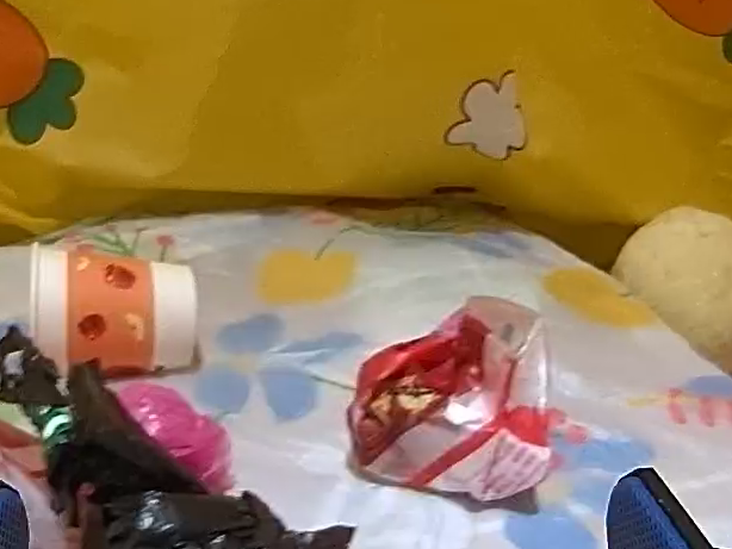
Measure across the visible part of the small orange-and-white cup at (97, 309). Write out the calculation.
Actual span: about 8.1 cm
Endpoints: (30, 307), (197, 312)
Apparent span = sqrt((197 - 30)^2 + (312 - 307)^2) = 167 px
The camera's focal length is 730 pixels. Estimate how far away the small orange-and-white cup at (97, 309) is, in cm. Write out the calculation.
Depth = focal length * actual span / apparent span = 730 * 8.1 / 167 = 35.4 cm
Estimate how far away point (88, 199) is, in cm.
49.2
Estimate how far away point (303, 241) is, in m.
0.483
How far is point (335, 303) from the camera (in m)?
0.428
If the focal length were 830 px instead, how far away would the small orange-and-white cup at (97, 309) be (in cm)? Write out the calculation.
Depth = focal length * actual span / apparent span = 830 * 8.1 / 167 = 40.3 cm
